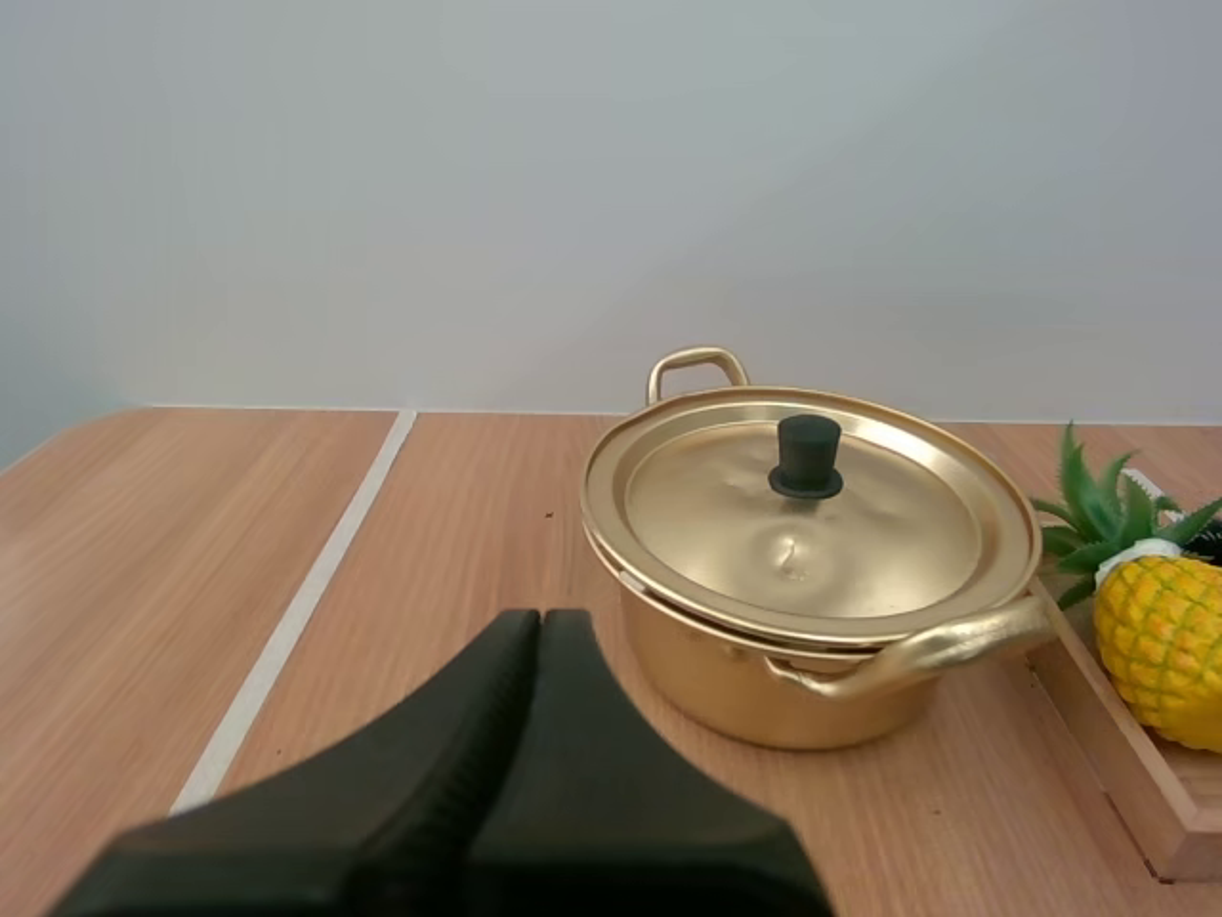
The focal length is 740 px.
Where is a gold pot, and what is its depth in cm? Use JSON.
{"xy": [812, 575], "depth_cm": 24.7}
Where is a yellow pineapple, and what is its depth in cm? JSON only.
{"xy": [1165, 640], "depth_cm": 24.4}
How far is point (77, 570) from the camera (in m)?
0.356
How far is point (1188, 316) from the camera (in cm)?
45.5
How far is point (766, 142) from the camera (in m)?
0.409
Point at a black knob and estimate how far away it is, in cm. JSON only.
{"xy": [806, 457], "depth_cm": 27.1}
